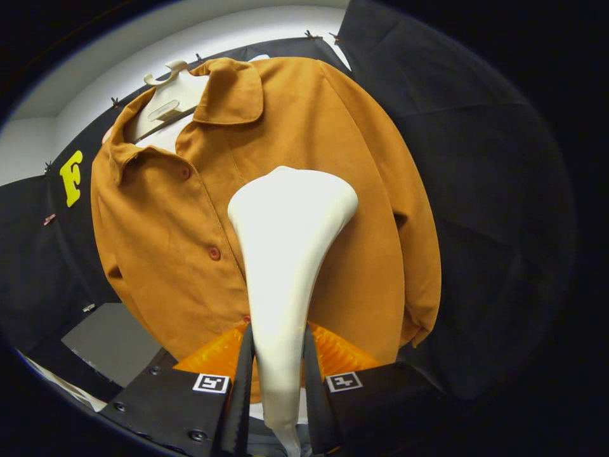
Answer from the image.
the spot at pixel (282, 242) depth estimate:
0.130 meters
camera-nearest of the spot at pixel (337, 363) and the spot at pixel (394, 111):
the spot at pixel (337, 363)
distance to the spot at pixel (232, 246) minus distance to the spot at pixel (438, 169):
-0.273 meters
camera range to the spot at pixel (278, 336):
0.107 meters
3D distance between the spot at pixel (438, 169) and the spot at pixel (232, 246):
0.562 meters
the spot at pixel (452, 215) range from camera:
0.489 meters
